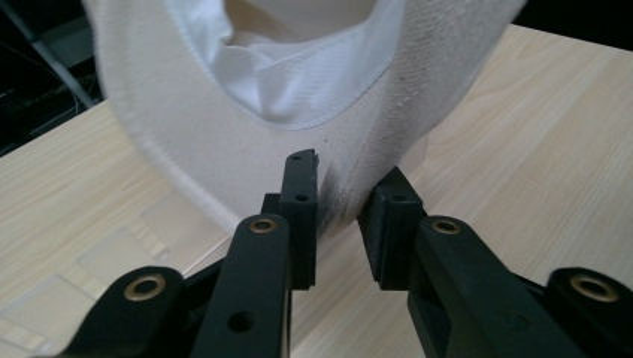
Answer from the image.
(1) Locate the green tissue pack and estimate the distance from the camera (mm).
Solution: The camera can't see the green tissue pack from here.
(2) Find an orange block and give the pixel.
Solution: There isn't an orange block in this view.
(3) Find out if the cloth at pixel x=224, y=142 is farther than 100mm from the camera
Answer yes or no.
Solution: yes
